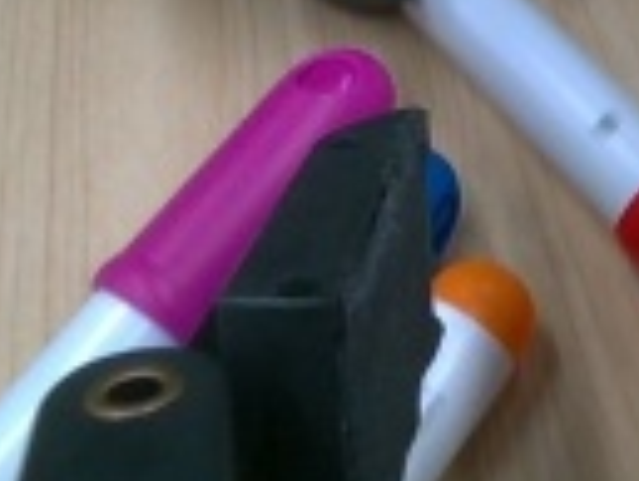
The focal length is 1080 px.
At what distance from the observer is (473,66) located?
15.9 cm

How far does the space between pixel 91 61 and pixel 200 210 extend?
47 millimetres

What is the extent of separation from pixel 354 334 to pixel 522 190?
0.085m

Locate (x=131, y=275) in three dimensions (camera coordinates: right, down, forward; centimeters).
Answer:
(-2.1, 0.4, 13.8)

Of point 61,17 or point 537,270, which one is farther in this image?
point 61,17

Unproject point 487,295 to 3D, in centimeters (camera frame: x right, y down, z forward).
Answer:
(2.1, 0.7, 13.1)

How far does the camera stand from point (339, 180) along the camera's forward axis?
0.290 feet

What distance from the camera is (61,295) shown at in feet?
0.515

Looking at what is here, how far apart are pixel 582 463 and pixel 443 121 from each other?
5.5 centimetres

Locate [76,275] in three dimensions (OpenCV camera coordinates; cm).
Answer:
(-3.1, 0.4, 15.8)

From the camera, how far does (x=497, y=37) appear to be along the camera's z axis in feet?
0.508

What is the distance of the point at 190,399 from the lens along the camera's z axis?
71 mm

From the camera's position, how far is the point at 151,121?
16.9cm

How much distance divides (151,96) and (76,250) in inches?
1.04

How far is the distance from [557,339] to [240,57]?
2.65 inches

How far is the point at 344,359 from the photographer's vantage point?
0.073 metres

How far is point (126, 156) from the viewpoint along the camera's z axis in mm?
166

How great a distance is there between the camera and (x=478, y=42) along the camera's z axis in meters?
0.157

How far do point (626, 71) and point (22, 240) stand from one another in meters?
0.090
